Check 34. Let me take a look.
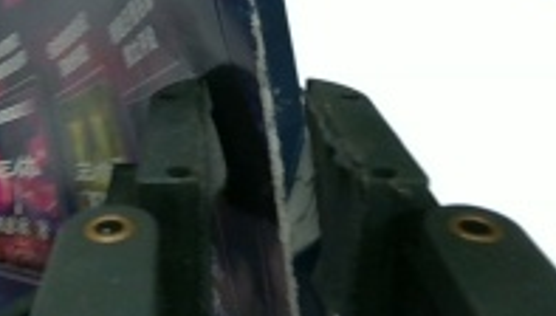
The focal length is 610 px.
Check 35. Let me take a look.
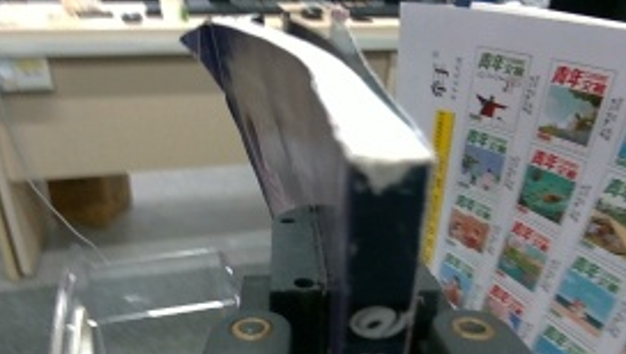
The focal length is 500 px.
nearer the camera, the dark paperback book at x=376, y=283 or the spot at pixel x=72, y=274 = dark paperback book at x=376, y=283
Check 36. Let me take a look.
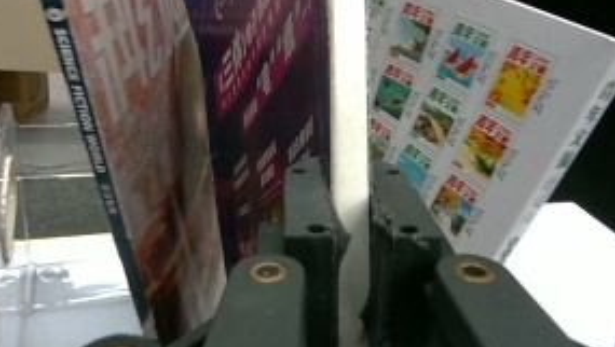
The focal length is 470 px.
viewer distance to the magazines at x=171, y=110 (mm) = 212
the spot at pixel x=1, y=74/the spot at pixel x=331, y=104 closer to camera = spot at pixel x=331, y=104
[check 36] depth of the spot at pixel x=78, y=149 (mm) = 1659
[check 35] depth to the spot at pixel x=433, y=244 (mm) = 282
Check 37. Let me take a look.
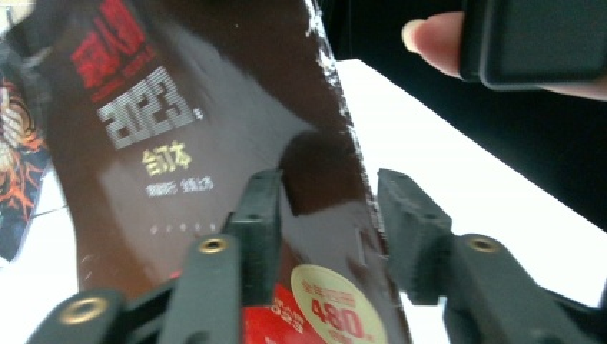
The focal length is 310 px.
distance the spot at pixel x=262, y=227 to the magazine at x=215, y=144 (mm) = 88
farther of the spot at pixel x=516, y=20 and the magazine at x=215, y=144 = magazine at x=215, y=144
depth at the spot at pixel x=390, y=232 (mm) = 92
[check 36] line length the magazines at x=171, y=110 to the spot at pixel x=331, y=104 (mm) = 137
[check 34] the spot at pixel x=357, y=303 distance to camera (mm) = 84
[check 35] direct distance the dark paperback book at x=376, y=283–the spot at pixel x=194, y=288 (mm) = 250
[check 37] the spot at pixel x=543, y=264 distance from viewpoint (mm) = 320
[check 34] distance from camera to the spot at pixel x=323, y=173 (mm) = 92
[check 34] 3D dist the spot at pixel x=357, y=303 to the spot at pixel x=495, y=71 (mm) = 423
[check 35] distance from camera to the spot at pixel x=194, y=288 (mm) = 292
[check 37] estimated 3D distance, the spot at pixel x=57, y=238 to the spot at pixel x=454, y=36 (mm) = 312
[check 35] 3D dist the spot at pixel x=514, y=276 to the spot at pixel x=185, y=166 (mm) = 1360
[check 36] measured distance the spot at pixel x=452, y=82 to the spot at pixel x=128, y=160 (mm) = 169
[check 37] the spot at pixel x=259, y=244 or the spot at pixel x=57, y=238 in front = spot at pixel x=259, y=244
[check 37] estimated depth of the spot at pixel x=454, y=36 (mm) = 84
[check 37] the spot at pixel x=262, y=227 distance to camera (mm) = 73
